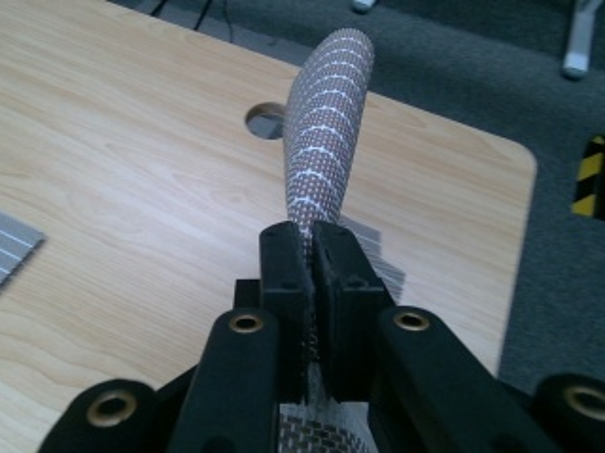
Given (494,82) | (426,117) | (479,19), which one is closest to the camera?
(426,117)

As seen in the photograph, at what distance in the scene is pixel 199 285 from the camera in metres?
0.32

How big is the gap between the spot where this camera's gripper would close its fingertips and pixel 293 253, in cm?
2.1

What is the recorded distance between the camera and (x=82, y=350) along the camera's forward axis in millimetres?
282

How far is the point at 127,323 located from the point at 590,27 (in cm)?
190.6

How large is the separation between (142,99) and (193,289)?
0.706 ft

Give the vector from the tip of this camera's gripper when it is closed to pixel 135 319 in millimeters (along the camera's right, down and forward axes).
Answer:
(-124, 63, 184)

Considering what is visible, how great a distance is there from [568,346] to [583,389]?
1153 mm

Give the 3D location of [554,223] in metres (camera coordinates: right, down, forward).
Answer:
(0.690, -0.008, 1.185)

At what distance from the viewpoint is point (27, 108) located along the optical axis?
0.38 meters

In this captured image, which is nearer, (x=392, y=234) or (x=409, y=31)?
(x=392, y=234)

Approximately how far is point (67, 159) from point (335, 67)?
0.961 ft

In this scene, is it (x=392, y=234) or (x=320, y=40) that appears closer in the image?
(x=392, y=234)

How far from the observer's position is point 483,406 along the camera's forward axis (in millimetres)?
54

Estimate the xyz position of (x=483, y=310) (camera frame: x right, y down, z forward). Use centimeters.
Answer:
(14.0, 6.6, 33.2)

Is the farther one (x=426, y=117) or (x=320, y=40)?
(x=320, y=40)

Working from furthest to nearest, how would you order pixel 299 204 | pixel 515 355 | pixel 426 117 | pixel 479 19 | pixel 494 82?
1. pixel 479 19
2. pixel 494 82
3. pixel 515 355
4. pixel 426 117
5. pixel 299 204

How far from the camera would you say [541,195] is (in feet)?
4.03

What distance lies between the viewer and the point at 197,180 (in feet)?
1.19

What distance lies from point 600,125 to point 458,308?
54.84 inches

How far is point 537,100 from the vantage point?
55.70 inches

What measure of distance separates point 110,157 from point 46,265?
0.11 meters

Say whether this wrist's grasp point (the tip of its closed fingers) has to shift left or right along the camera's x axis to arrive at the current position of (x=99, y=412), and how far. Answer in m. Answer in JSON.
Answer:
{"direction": "left", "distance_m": 0.027}

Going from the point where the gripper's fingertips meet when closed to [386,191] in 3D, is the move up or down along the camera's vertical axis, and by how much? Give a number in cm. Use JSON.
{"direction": "up", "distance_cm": 3.8}

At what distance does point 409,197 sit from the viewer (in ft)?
1.24

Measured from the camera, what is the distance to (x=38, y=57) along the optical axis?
41.9 centimetres

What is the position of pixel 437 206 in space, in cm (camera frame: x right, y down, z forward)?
(11.9, -1.8, 37.7)
